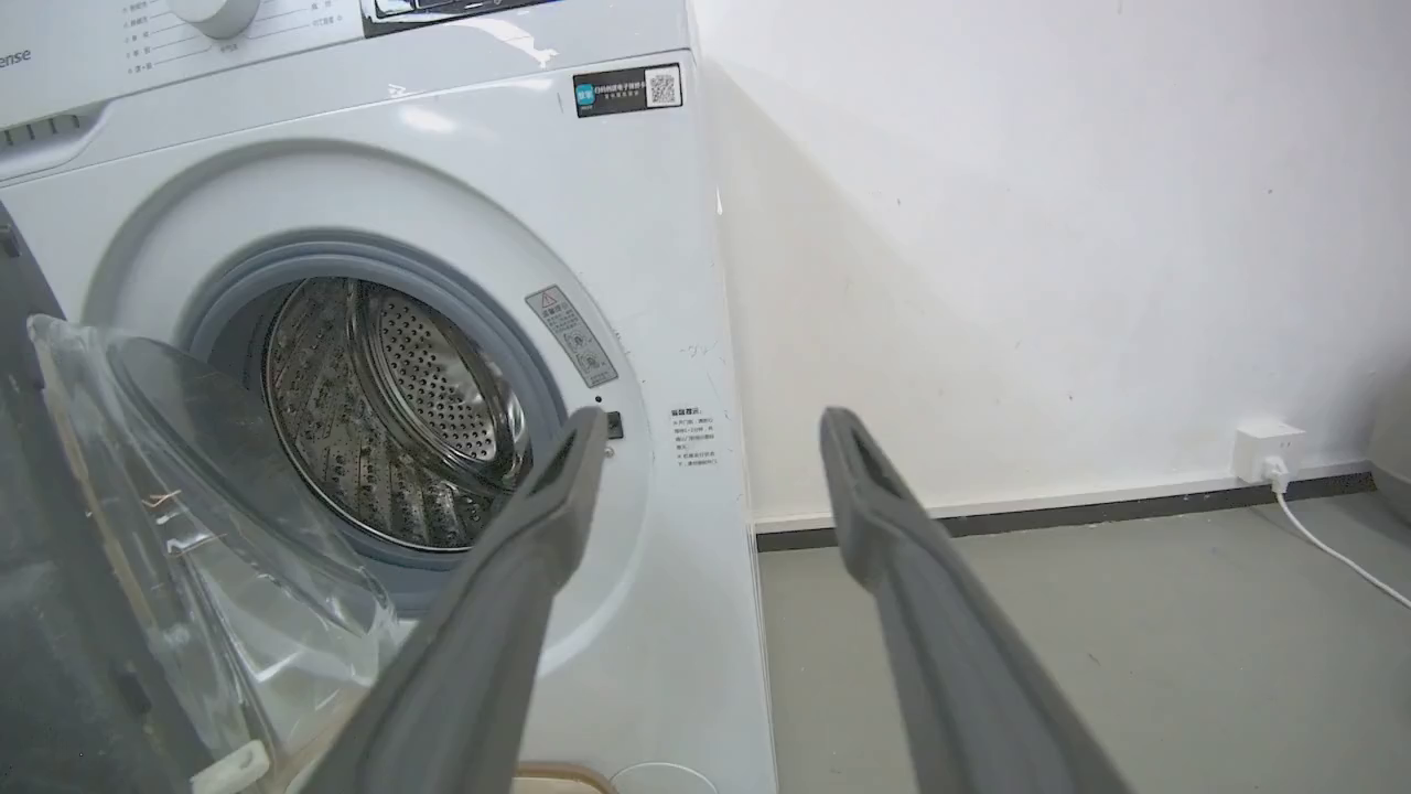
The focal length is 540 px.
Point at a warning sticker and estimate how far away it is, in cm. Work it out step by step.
Location: (551, 304)
Edge pixels: (540, 291), (607, 381)
Span in pixels = √((607 − 540)² + (381 − 291)²) = 112 px
True span ≈ 8.2 cm
Distance from the camera = focal length × true span / span in pixels = 540 × 8.2 / 112 = 39.5 cm
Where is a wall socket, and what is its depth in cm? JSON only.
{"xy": [1266, 439], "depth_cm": 88.4}
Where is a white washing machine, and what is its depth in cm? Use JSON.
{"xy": [301, 167], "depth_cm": 37.1}
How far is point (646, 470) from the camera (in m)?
0.430
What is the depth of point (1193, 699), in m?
0.638
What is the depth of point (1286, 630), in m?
0.704
